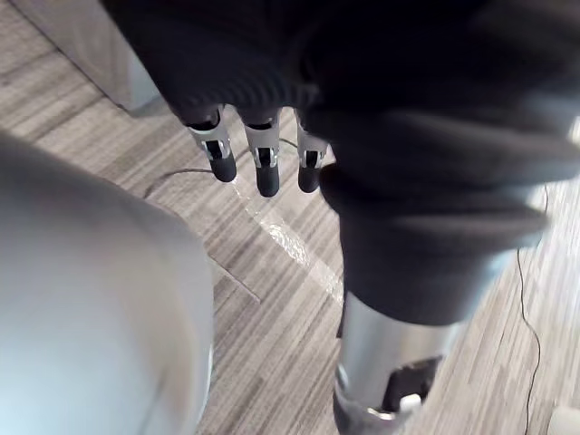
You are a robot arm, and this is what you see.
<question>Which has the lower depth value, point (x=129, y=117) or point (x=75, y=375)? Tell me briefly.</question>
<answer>Going with point (x=75, y=375).</answer>
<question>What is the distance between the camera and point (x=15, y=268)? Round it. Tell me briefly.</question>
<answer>About 11 centimetres.</answer>
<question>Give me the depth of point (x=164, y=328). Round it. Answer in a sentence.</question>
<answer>I'd estimate 16 centimetres.</answer>
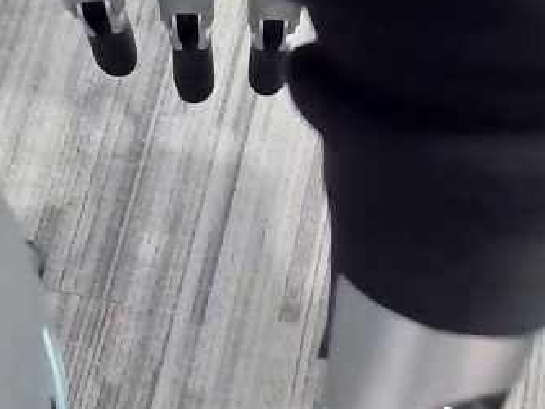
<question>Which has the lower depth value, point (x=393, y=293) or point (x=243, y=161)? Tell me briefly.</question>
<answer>Going with point (x=393, y=293).</answer>
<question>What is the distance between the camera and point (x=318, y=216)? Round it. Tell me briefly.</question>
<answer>About 61 centimetres.</answer>
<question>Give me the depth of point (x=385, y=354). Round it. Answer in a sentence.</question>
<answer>I'd estimate 8 centimetres.</answer>
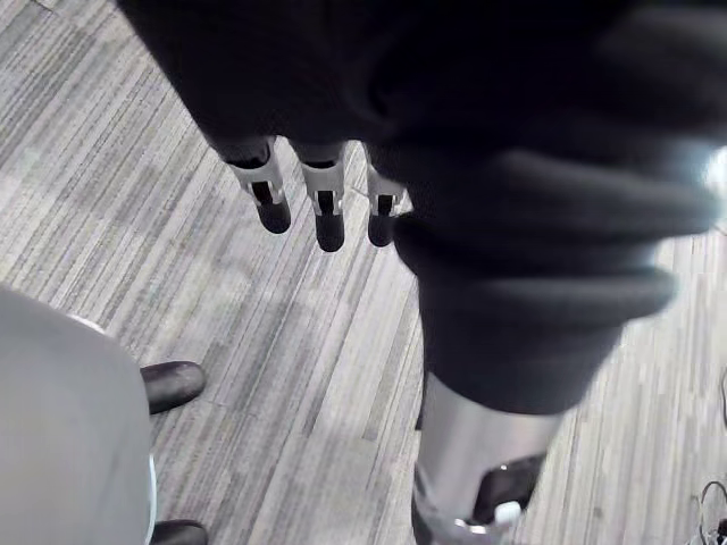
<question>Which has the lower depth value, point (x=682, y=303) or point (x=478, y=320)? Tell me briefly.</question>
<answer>Going with point (x=478, y=320).</answer>
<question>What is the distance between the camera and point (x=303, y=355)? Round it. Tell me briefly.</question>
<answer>About 56 centimetres.</answer>
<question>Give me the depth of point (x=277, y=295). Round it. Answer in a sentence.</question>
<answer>I'd estimate 56 centimetres.</answer>
